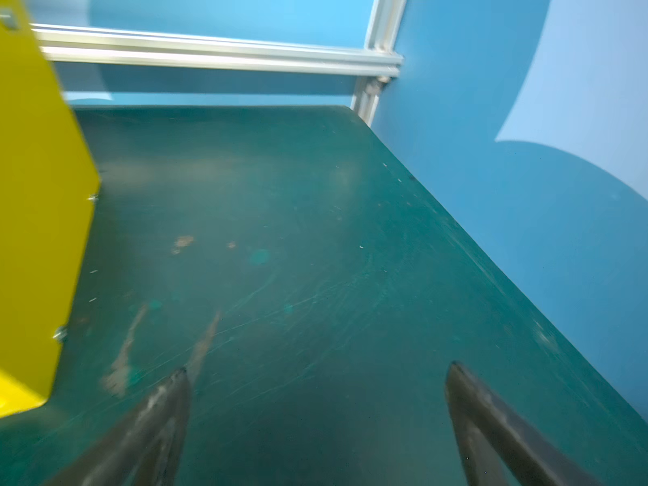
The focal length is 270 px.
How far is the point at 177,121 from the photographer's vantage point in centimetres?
36.4

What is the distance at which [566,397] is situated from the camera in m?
0.225

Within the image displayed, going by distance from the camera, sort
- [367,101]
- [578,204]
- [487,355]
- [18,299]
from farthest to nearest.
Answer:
[367,101], [578,204], [487,355], [18,299]

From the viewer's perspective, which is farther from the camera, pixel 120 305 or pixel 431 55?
pixel 431 55

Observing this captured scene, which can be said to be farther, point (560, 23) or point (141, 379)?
point (560, 23)

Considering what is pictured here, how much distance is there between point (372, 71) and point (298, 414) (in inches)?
17.49

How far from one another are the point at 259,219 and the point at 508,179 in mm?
278

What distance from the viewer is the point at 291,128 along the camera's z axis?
16.18 inches

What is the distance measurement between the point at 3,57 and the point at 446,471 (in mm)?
340

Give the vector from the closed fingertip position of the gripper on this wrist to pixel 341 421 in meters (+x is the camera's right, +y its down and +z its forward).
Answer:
(0.015, 0.061, 0.084)

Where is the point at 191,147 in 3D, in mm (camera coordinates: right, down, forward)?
(-169, -115, 332)

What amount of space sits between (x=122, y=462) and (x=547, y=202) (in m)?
0.360

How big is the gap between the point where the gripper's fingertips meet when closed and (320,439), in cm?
10.0

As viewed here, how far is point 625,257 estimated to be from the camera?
0.797 ft

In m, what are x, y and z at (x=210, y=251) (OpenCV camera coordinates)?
(-0.102, 0.006, 0.239)

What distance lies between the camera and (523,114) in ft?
0.943

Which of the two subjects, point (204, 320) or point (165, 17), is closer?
point (204, 320)

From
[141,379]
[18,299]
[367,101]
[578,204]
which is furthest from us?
[367,101]

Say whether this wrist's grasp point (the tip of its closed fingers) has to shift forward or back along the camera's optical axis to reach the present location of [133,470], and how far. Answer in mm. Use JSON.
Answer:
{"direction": "back", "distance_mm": 26}

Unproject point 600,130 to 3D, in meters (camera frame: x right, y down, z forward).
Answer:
(0.238, -0.091, 0.240)

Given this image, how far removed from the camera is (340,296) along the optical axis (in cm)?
23.8

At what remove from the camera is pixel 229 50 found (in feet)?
1.110

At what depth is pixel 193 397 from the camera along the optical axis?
171 millimetres

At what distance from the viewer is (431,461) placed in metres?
0.178

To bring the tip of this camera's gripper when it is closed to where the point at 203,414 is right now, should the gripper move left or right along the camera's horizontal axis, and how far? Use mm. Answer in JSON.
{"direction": "left", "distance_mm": 67}

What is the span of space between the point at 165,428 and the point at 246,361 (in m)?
0.110

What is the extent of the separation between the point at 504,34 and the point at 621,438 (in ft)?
1.140
